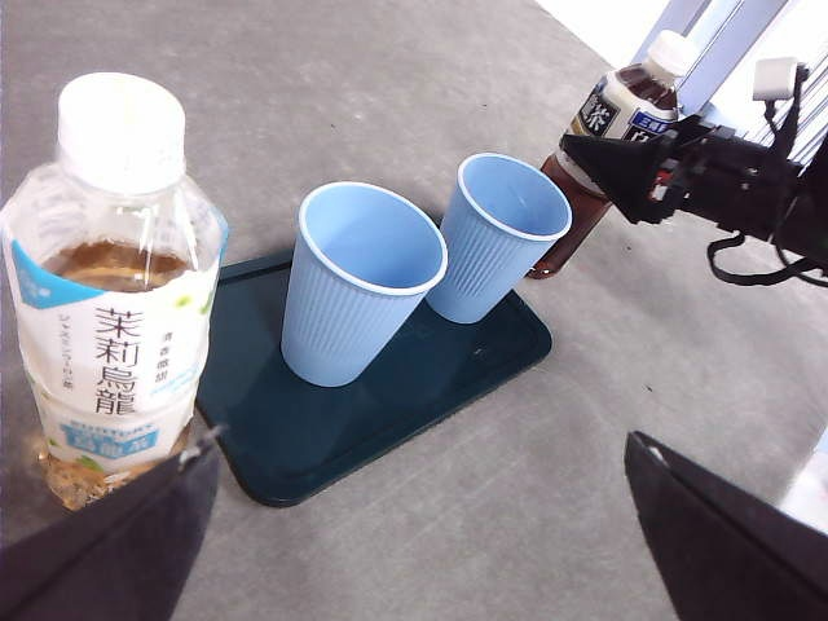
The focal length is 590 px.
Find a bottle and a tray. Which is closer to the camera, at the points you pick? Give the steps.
Bottle: at (113, 238), depth ≈ 17.0 cm
Tray: at (298, 436), depth ≈ 34.6 cm
Comparison: 17.0 < 34.6
Closer to the camera: bottle
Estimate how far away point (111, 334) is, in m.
0.180
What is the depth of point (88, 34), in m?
0.516
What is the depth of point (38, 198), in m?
0.167
